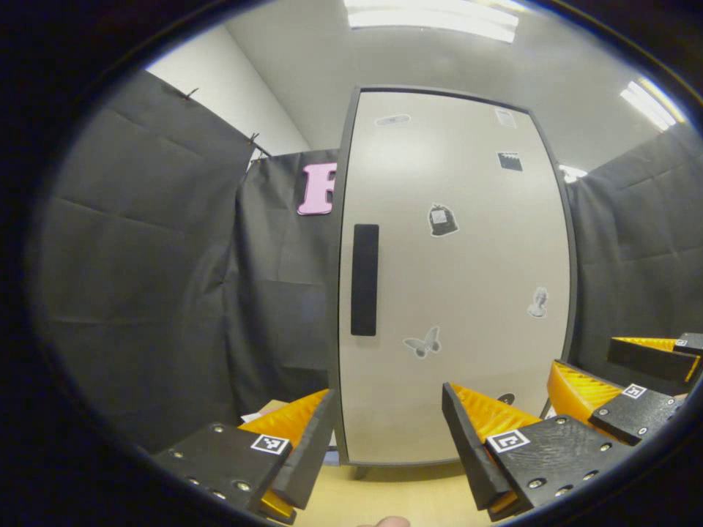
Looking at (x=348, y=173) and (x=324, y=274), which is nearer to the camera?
(x=348, y=173)

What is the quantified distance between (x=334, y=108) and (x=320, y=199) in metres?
1.746

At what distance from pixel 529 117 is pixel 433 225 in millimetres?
438

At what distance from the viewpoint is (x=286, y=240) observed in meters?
1.056

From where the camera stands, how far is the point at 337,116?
2126 millimetres

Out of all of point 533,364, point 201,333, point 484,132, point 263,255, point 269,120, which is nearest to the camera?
point 533,364

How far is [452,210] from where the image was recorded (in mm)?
341

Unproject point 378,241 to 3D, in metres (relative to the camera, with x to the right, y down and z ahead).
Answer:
(0.041, -0.037, 0.349)

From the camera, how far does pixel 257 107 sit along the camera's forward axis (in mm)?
1529

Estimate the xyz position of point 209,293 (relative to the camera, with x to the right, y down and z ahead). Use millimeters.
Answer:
(-639, 144, 899)

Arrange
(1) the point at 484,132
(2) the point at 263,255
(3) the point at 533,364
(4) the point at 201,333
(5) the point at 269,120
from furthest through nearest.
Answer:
1. (5) the point at 269,120
2. (2) the point at 263,255
3. (4) the point at 201,333
4. (1) the point at 484,132
5. (3) the point at 533,364

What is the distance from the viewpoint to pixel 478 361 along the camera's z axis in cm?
30.6

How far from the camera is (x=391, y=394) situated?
319mm

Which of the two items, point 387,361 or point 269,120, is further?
point 269,120

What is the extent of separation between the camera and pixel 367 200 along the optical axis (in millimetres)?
360

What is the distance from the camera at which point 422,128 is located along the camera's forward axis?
1.209ft

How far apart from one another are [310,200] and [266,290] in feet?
1.769

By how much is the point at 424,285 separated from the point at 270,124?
2289 mm

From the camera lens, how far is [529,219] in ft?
1.043

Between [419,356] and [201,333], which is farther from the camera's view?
[201,333]

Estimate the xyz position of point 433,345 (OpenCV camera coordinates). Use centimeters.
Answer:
(12.2, 14.3, 32.0)

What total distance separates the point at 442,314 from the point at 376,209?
0.210 m

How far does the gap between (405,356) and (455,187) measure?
0.322 meters
